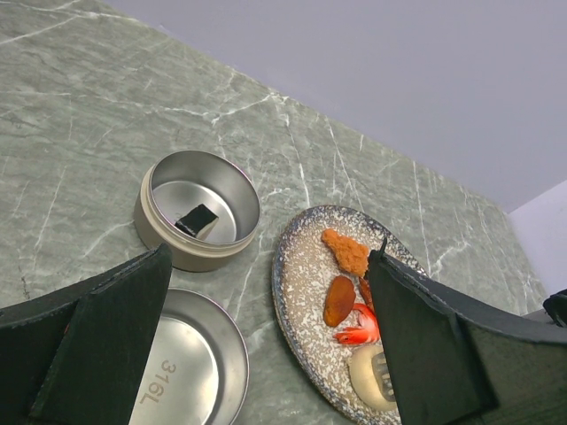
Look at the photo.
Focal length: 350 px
Question: Which side of the orange crumbly chunk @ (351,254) do I put my fingers on to slide it closer to the gripper, left or right, in the camera view?
Answer: Right

Question: Counting everything to the gripper's left as seen by the camera, is the orange crumbly chunk one of the things counted?
Answer: No

